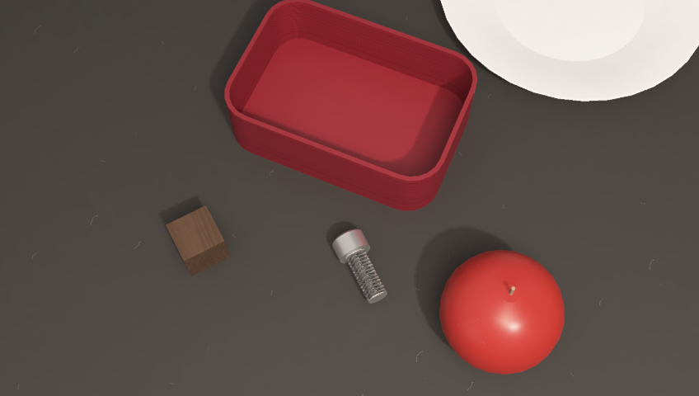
(1) Can you tell how far the cube near 198,240 is from the camera? Use metres. No need to be exact. Number only.
Solution: 0.63
(2) How far is the bolt near 359,263 from where the picture was taken? Use metres. No need to be exact. Number only.
Solution: 0.63
(3) The cube near 198,240 to the spot at pixel 138,349, how far? Use metres. No need to be exact. Number only.
Solution: 0.09
